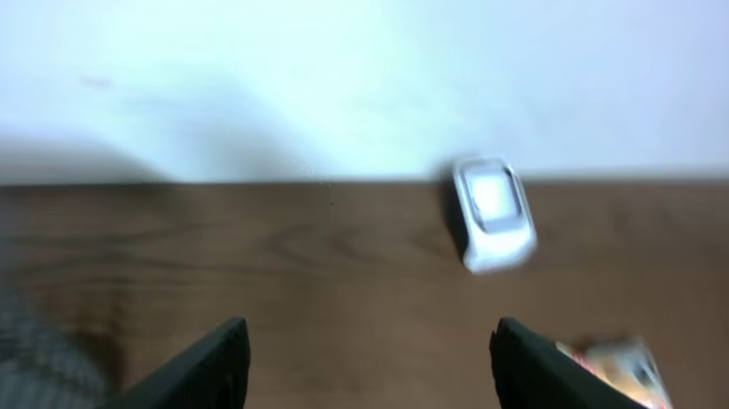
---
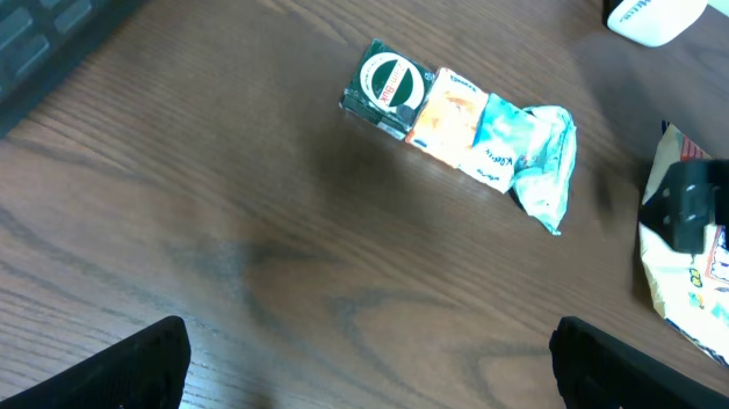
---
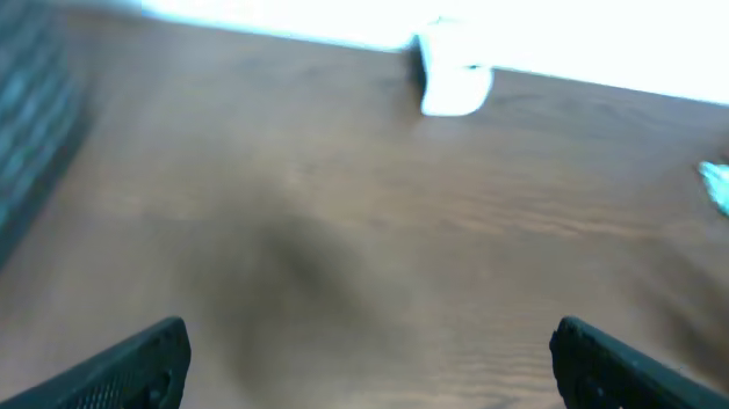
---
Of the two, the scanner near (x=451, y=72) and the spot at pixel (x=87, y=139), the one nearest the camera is the spot at pixel (x=87, y=139).
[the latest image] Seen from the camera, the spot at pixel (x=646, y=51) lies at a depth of 0.666m.
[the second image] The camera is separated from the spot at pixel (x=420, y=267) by 0.300m.
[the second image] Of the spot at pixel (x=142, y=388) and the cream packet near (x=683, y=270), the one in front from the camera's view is the spot at pixel (x=142, y=388).
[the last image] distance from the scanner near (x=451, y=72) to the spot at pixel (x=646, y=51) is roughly 0.436m
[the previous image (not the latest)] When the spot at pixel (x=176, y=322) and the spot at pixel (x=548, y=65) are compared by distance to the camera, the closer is the spot at pixel (x=176, y=322).
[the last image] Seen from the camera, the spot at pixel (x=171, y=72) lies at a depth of 0.474m.
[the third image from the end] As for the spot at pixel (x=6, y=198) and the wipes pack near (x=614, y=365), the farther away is the spot at pixel (x=6, y=198).
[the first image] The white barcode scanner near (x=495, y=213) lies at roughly 0.467m from the camera.
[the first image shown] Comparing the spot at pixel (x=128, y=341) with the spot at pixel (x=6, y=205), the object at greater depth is the spot at pixel (x=6, y=205).
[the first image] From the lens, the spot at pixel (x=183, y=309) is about 0.424m away.
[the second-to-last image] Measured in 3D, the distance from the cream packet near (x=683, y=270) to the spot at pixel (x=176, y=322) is 0.414m.
